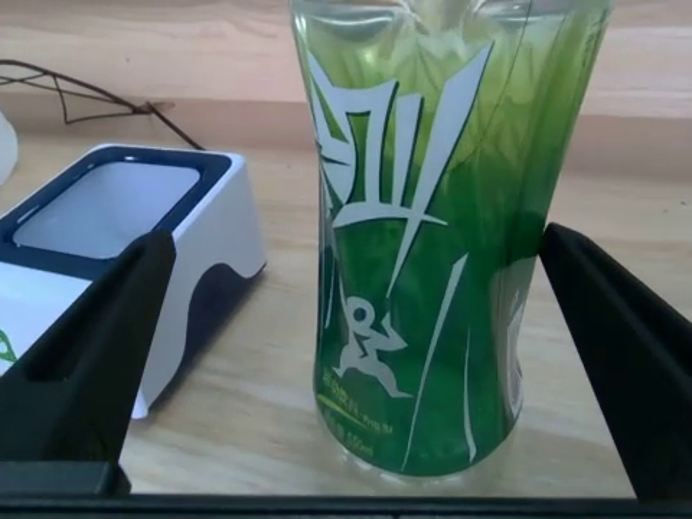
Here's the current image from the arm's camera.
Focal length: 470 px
I need the depth offset of pixel (614, 88) relative to pixel (551, 330), please. Answer: approximately 193 mm
Tell me the distance from the viewpoint to pixel (18, 447). Answer: approximately 63 mm
what depth is pixel (665, 472) at Answer: approximately 83 mm
Nearer to camera: pixel (332, 35), or pixel (227, 185)? Answer: pixel (332, 35)
What is the depth value of pixel (234, 43)? Answer: approximately 521 mm
How far is pixel (18, 447) away from pixel (234, 43)? Answer: approximately 536 mm
how far between pixel (665, 472) and pixel (332, 35) Answer: approximately 102 mm
